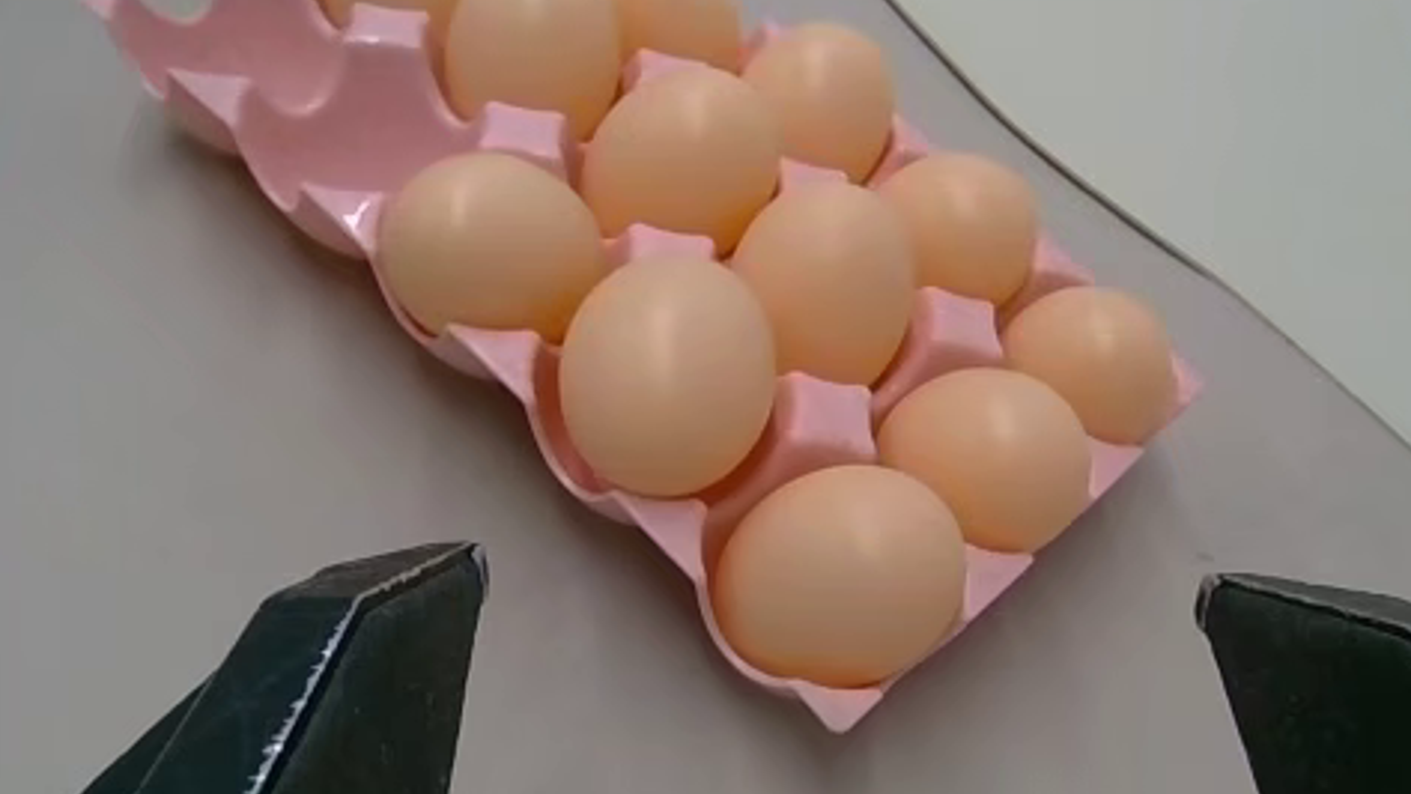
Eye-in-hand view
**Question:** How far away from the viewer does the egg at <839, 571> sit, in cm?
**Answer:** 20.0 cm

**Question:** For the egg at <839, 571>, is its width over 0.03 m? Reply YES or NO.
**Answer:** YES

